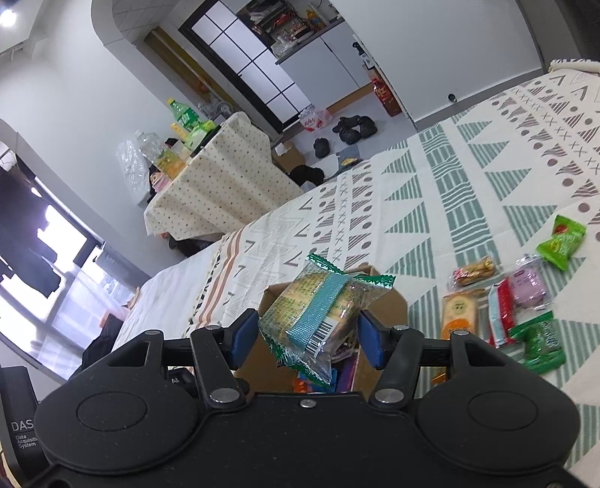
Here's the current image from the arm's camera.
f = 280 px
Q1. The green-edged snack packet @ (319, 311) is how far from the surface at (237, 21)? [cm] No need to be exact. Spell it out.
A1. Three hundred thirty-six centimetres

Q2. Depth estimate for the surface at (237, 21), please. [cm] No need to be exact. Spell it out.
A2. Two hundred twenty-five centimetres

Q3. Does the camera see the surface at (191, 413) at a greater distance than the green-edged snack packet @ (319, 311)? Answer yes or no.
A3. No

Q4. If I drew a straight line from the surface at (184, 275) to the surface at (120, 283), how long would it be? [cm] No need to be exact. Spell it out.
A4. One hundred eighty-four centimetres

Q5. how far away is the surface at (284, 74) from the camera in this shot
[cm] No need to be exact. Spell it out.
A5. Two hundred seventy-two centimetres

Q6. Distance of the surface at (492, 134) from the lens? [cm] No need to be exact. Spell it out.
A6. Thirty-eight centimetres

